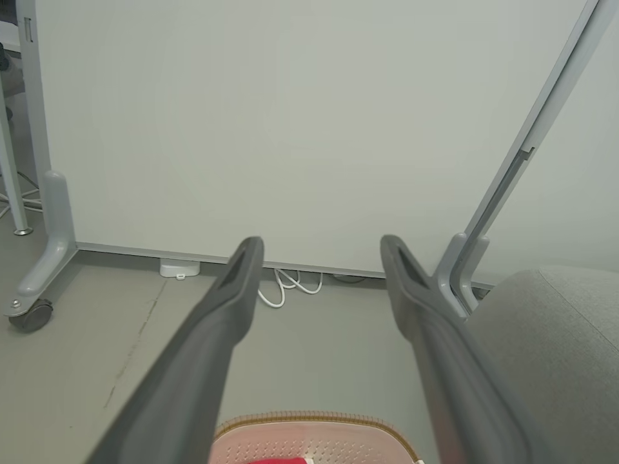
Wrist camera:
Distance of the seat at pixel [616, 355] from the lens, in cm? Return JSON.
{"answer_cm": 39}
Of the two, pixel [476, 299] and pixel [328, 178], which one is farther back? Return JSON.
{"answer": "pixel [476, 299]"}
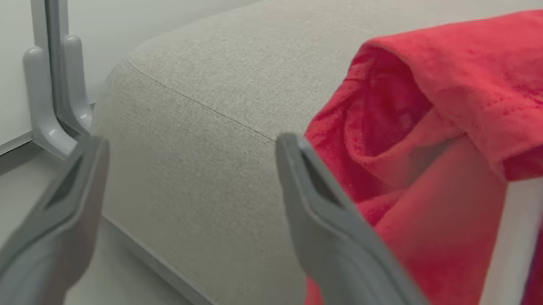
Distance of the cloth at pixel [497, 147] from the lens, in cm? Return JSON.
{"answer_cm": 15}
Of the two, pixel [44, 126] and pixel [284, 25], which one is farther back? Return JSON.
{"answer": "pixel [44, 126]"}
